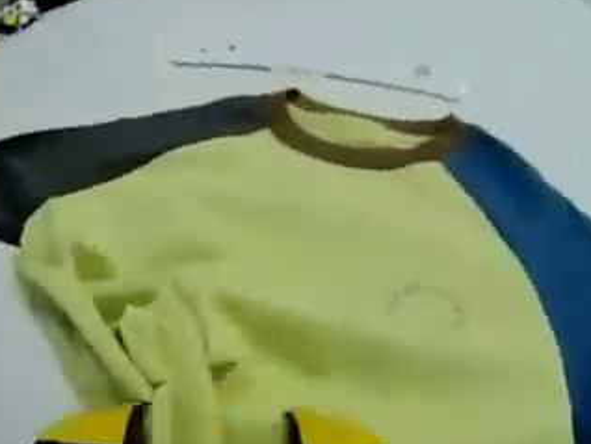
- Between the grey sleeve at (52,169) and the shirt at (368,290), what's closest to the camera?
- the shirt
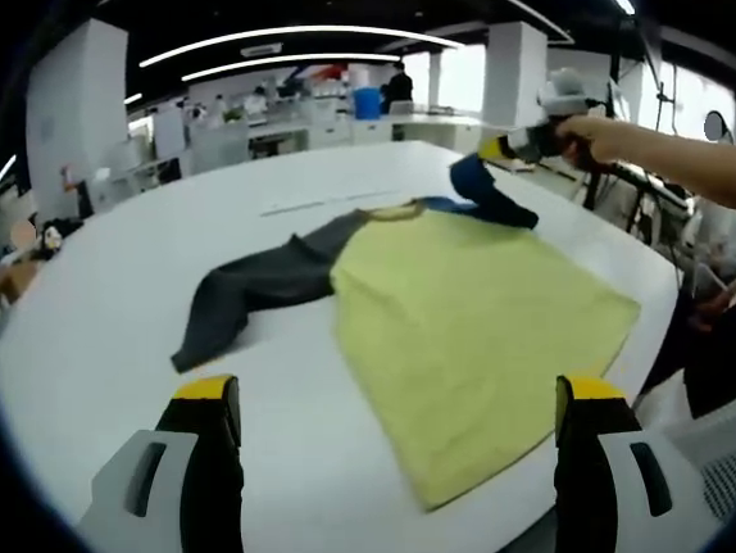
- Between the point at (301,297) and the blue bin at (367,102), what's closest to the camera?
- the point at (301,297)
